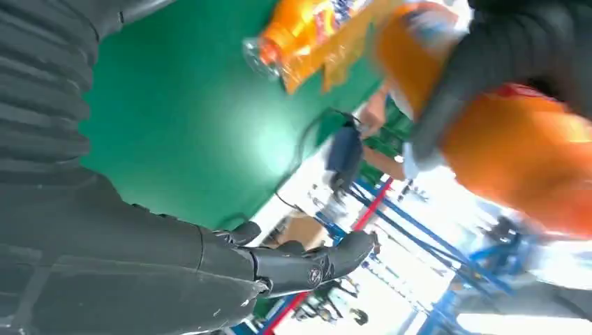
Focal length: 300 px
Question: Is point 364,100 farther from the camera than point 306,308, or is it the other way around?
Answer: point 306,308

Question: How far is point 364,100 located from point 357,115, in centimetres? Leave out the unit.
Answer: 5.0

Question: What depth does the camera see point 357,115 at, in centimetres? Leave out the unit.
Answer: 92.3

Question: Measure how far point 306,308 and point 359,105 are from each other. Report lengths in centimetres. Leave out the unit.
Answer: 342.4

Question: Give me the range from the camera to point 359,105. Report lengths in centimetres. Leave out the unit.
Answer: 89.1

